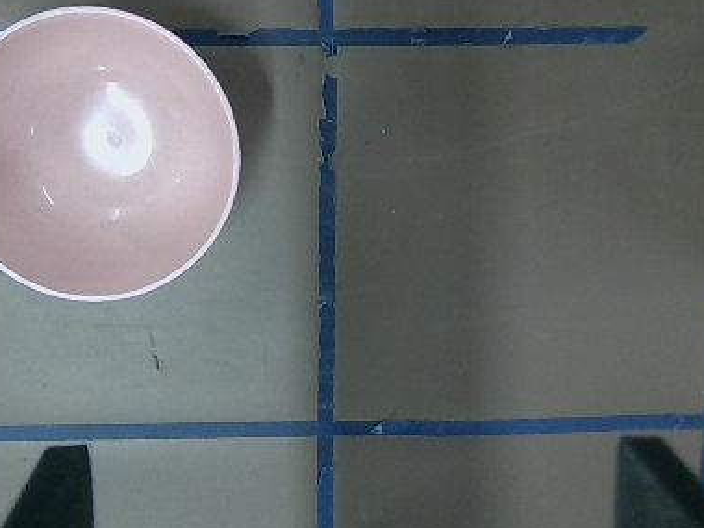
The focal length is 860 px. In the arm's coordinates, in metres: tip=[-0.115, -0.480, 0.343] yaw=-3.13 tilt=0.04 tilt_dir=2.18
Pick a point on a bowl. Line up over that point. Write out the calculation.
Bowl: pixel (88, 143)
Where the gripper would land: (290, 175)
Error right in the image ~ -0.117 m
Error up in the image ~ 0.021 m
Image right, in the arm's axes = (cos(yaw), sin(yaw)) = (cos(-3.13), sin(-3.13)) = (-1.000, -0.012)
Image up, in the arm's axes = (-sin(yaw), cos(yaw)) = (0.012, -1.000)
Move = error right * image right + error up * image up = -0.117 * (-1.000, -0.012) + 0.021 * (0.012, -1.000) = (0.117, -0.020) m
Target = tip + move = (-0.115, -0.480) + (0.117, -0.020) = (0.002, -0.500) m
Distance to move = sqrt(0.117**2 + (-0.020)**2) = 0.119 m
Lined up before moving (within 0.02 m)? 0.119 >= 0.02, so no
